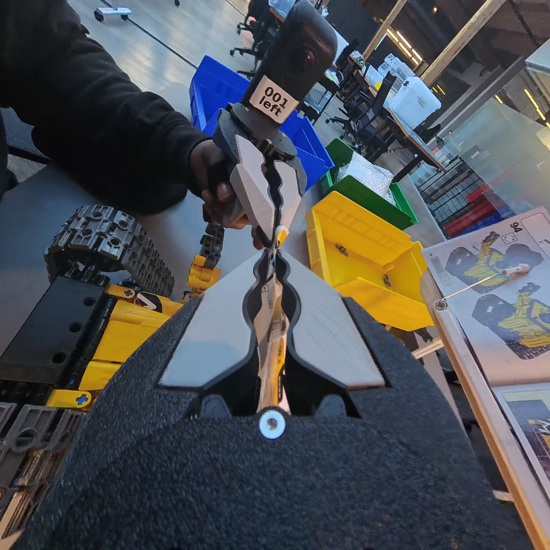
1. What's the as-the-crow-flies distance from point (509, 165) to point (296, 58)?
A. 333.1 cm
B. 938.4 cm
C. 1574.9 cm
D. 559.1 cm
D
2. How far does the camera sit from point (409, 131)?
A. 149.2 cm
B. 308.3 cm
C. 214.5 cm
B
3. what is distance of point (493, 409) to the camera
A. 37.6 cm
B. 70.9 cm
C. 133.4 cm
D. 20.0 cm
D
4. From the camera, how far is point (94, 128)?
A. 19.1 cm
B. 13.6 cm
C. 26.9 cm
C
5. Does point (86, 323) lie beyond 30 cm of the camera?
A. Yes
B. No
B
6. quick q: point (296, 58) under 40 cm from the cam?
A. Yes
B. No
A
